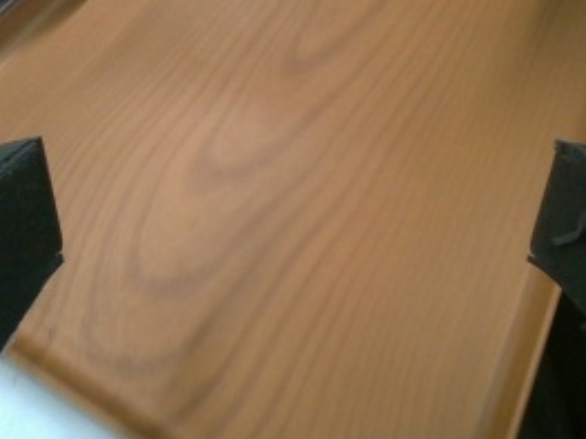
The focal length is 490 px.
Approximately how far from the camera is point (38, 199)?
7.9 cm

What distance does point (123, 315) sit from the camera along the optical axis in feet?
0.59

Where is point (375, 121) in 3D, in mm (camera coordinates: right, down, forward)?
(38, -46, 227)

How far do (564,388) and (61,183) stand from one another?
8.75 inches

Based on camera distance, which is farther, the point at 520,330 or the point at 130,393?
the point at 520,330

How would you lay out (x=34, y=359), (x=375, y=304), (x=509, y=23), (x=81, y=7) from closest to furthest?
(x=34, y=359) → (x=375, y=304) → (x=81, y=7) → (x=509, y=23)

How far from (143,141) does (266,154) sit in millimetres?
54

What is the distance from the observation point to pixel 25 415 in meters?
0.17

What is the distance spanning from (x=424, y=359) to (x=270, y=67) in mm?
145

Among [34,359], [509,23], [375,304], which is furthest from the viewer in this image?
[509,23]

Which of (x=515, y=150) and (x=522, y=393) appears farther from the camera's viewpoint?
(x=515, y=150)

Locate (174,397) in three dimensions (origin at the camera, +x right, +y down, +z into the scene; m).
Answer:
(-0.042, 0.063, 0.172)

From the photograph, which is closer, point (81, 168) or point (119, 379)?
point (119, 379)

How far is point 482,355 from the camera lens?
0.641 feet

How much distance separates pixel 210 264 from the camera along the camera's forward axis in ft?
0.63

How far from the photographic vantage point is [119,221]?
19.1cm

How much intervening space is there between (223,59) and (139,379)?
0.480 feet

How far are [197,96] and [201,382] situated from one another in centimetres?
12.3

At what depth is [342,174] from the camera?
21.4cm

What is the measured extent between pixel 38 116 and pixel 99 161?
1.37 inches

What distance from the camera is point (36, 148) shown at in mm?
78

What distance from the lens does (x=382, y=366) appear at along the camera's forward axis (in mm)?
188

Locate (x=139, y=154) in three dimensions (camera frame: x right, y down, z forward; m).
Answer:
(-0.066, -0.028, 0.203)
